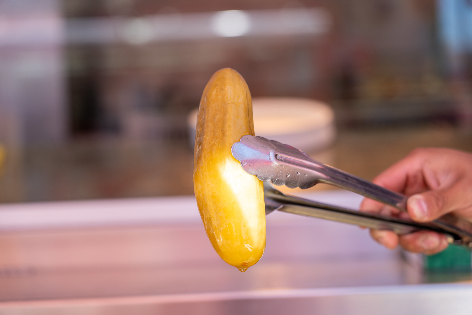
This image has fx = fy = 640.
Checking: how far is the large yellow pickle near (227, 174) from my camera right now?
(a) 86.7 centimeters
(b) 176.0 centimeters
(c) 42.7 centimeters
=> (c) 42.7 centimeters
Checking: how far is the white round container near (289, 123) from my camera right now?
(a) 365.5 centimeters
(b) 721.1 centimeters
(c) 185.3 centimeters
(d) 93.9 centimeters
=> (d) 93.9 centimeters
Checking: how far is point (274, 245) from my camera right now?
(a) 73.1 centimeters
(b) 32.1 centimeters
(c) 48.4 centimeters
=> (a) 73.1 centimeters
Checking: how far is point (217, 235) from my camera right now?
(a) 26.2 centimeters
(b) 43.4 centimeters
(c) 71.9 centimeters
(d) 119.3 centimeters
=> (b) 43.4 centimeters
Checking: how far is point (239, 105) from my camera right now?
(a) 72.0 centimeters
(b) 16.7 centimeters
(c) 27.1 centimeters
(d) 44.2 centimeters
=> (d) 44.2 centimeters
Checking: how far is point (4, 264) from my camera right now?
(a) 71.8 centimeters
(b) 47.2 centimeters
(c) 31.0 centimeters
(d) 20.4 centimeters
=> (a) 71.8 centimeters
